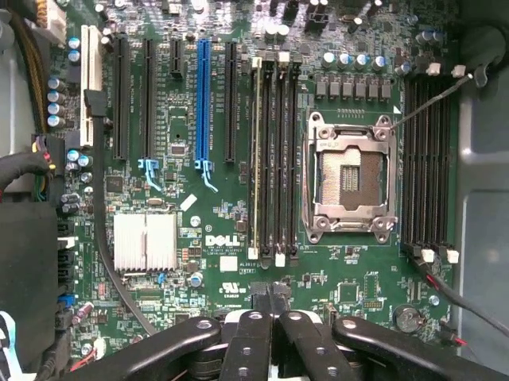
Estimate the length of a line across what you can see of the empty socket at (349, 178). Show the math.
Actual span ≈ 8.2 cm
Edges: (349, 125), (349, 230)
Apparent span = 230 - 125 = 105 px
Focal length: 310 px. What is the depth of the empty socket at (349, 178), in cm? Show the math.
Distance = focal length · actual span / apparent span = 310 · 8.2 / 105 = 24.2 cm
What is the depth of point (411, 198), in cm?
25.0
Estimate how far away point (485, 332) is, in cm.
22.5
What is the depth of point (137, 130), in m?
0.23
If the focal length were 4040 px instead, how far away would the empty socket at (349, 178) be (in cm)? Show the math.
Distance = focal length · actual span / apparent span = 4040 · 8.2 / 105 = 315.5 cm
